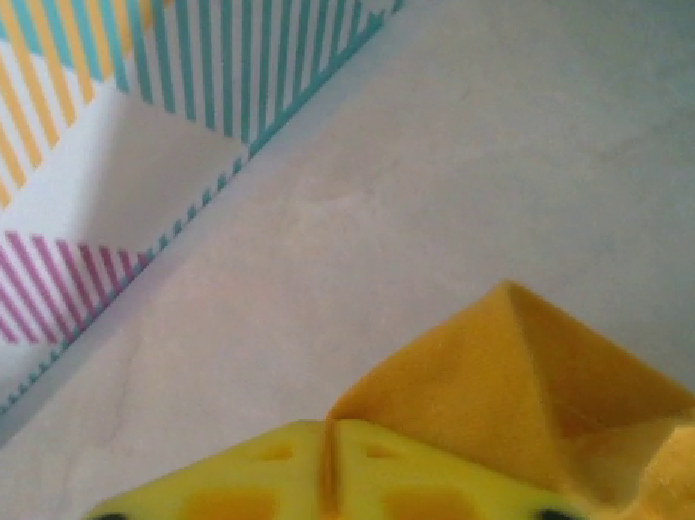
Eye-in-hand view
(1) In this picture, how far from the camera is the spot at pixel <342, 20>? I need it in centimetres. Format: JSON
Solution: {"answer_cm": 25.5}
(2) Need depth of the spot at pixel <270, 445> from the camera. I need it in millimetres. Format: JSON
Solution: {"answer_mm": 82}
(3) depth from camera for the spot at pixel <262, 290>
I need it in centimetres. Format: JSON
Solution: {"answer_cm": 26.8}
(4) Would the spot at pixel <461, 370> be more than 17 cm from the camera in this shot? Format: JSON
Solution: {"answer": false}
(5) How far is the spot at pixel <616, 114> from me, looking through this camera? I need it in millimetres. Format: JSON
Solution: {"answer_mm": 203}
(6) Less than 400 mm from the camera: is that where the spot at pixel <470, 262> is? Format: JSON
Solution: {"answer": true}
